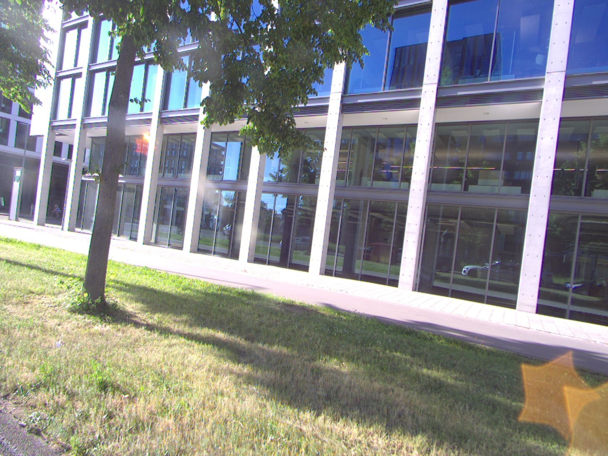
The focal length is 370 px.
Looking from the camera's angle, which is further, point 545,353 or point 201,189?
point 201,189

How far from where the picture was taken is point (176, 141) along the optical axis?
25022 mm

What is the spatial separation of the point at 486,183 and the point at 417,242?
12.6 m

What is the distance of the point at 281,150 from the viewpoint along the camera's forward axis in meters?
6.81

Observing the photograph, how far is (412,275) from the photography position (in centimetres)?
1361

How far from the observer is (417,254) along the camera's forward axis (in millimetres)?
13757

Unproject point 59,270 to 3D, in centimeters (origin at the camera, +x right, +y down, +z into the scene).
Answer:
(-551, 91, 821)

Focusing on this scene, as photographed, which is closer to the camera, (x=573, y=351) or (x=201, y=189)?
(x=573, y=351)

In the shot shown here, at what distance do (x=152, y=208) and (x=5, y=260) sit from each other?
1280cm

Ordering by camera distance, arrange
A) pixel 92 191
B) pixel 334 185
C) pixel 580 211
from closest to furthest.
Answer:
pixel 580 211
pixel 334 185
pixel 92 191

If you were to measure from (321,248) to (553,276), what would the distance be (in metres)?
8.28

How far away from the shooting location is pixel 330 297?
10.3m

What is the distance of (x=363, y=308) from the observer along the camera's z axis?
367 inches

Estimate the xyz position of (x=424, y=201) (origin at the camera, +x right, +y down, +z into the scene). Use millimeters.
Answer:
(4383, -916, 13838)

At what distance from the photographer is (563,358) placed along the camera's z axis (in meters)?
6.82

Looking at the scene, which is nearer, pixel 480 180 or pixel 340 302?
pixel 340 302

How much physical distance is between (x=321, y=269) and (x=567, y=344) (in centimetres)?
898

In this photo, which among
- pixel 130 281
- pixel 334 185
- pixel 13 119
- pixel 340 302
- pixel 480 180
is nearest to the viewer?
pixel 130 281

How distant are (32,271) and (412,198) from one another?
11579mm

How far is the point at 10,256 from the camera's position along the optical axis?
30.4ft

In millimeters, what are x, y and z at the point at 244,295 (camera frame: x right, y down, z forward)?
(-1429, 1564, 8902)

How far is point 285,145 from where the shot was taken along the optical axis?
6034 mm

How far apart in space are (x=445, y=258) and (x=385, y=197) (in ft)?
11.2
